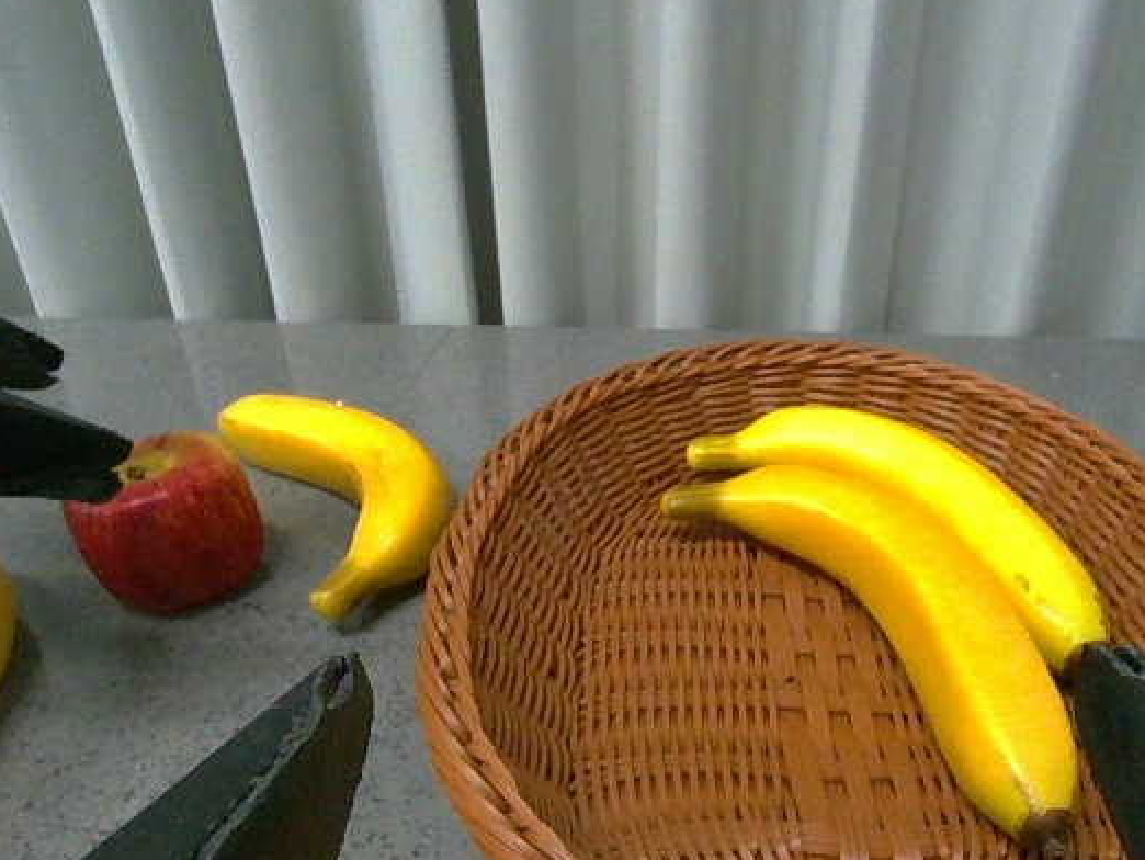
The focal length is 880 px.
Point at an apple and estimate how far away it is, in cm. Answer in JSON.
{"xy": [174, 542], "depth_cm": 33.4}
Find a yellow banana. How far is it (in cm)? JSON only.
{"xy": [1056, 597], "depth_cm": 29.3}
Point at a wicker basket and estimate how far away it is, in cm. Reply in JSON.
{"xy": [681, 740], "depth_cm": 28.1}
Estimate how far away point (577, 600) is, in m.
0.34
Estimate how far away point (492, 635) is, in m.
0.28
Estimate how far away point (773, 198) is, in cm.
63.6
